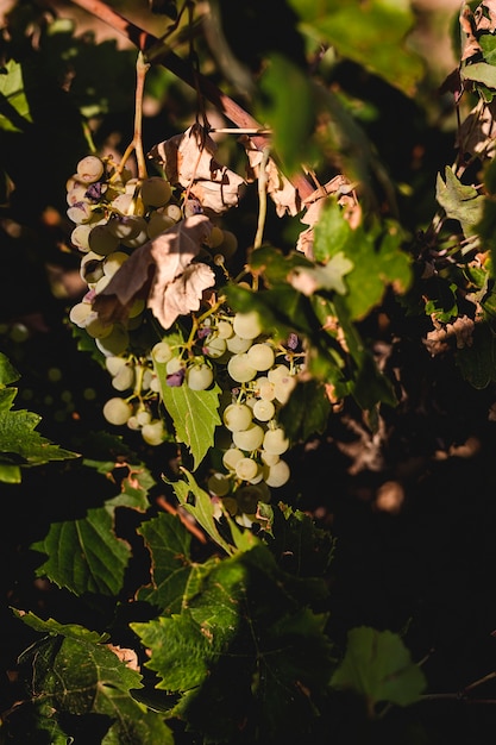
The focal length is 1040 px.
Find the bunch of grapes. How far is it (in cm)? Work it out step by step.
Pixel: (192, 355)
Edge pixels: (81, 162), (270, 494)
Size in the image = √((270 - 81)² + (494 - 162)²) = 382 px
Physical size ≈ 20.5 cm
Distance = focal length × physical size / size in the image = 1040 × 20.5 / 382 = 55.8 cm
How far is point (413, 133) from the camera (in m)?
0.825
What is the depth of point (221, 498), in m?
0.600
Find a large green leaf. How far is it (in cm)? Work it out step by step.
Pixel: (85, 553)
Edge pixels: (33, 550), (130, 552)
Size in the image = √((130 - 33)² + (552 - 550)²) = 97 px
Physical size ≈ 5.8 cm
Distance = focal length × physical size / size in the image = 1040 × 5.8 / 97 = 62.2 cm
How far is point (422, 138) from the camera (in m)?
0.824
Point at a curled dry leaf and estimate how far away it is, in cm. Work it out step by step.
Pixel: (159, 275)
Edge pixels: (101, 320), (211, 230)
Size in the image = √((211 - 101)² + (320 - 230)²) = 142 px
Physical size ≈ 7.0 cm
Distance = focal length × physical size / size in the image = 1040 × 7.0 / 142 = 51.3 cm
